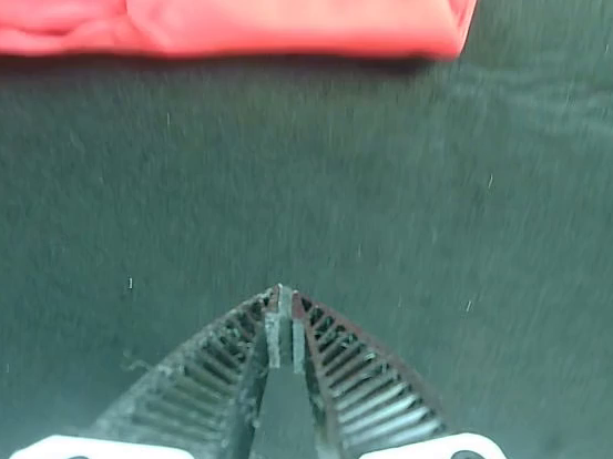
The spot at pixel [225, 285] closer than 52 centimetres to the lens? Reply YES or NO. YES
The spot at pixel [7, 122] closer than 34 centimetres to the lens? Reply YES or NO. YES
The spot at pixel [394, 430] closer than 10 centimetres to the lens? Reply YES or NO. YES
